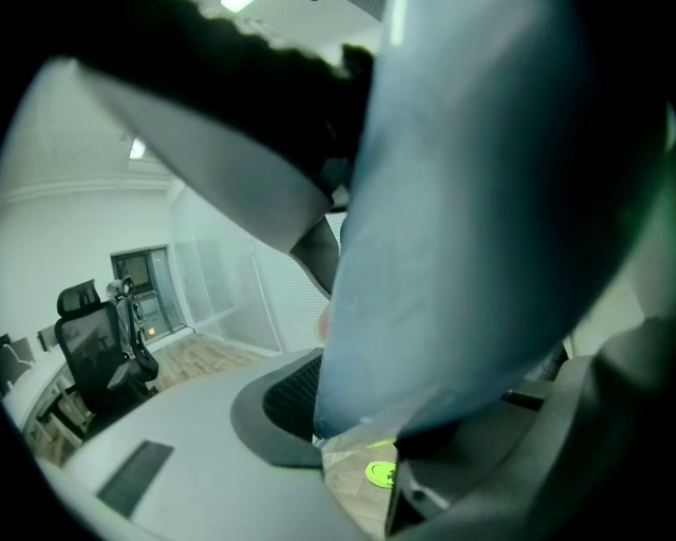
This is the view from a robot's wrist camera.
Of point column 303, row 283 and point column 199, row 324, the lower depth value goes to point column 303, row 283.
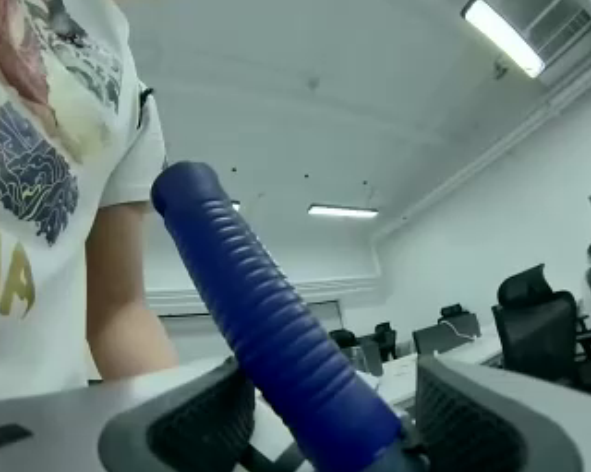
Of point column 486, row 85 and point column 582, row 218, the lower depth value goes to point column 582, row 218.
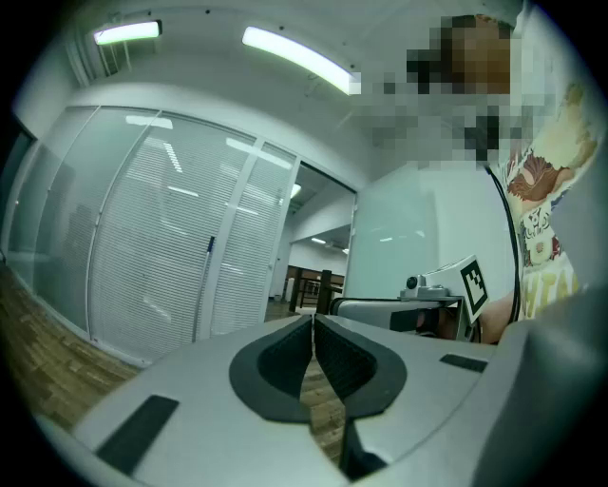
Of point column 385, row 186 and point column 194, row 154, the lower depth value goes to point column 194, row 154.
